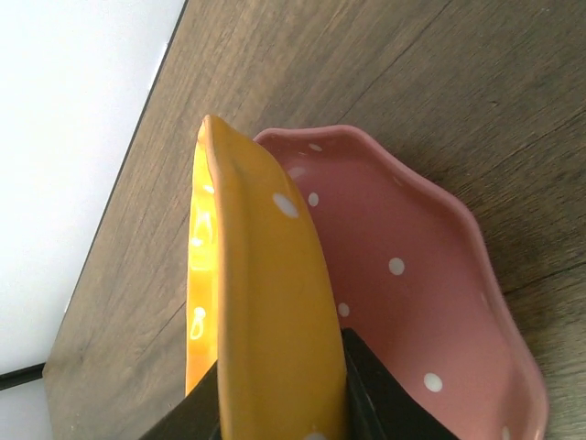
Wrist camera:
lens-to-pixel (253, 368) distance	6.4 centimeters.
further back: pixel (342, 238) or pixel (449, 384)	Pixel (342, 238).
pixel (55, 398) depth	72.7 centimeters.
